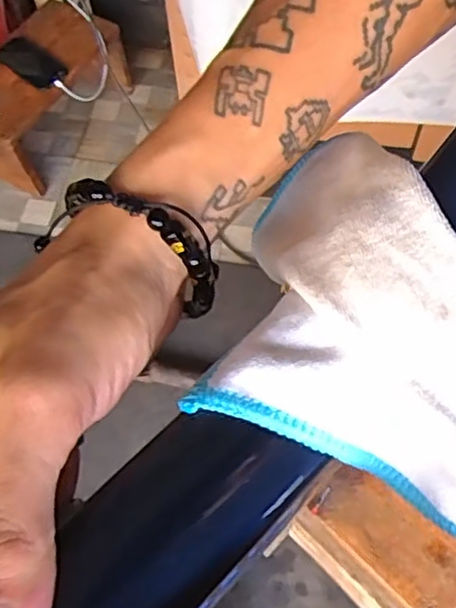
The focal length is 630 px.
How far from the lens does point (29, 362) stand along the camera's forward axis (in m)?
0.173

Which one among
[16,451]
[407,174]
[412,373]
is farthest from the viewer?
[407,174]

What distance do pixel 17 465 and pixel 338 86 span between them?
17.0 cm

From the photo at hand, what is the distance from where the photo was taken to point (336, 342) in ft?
0.640

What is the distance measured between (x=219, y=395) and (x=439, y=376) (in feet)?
0.215

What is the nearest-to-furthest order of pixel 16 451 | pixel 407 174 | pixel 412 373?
1. pixel 16 451
2. pixel 412 373
3. pixel 407 174

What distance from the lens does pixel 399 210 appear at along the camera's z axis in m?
0.204

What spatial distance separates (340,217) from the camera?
0.695 ft

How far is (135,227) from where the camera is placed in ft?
0.675

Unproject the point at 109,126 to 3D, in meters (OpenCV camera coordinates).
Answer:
(-0.295, -0.447, 1.588)

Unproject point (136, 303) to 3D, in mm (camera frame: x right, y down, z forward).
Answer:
(-27, -1, 196)

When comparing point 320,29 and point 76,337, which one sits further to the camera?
point 320,29

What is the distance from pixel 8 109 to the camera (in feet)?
4.337

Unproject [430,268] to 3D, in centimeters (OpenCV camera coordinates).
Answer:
(6.4, -1.1, 19.5)

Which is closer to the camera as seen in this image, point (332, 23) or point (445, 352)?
point (445, 352)

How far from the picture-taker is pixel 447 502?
7.54 inches

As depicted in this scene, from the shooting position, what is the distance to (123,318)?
19.1cm

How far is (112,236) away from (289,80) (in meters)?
0.085

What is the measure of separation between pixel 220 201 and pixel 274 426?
0.270ft

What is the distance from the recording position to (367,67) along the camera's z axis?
0.784ft

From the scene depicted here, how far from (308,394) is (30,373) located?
7.7 centimetres

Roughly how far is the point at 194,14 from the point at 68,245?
3.117 ft
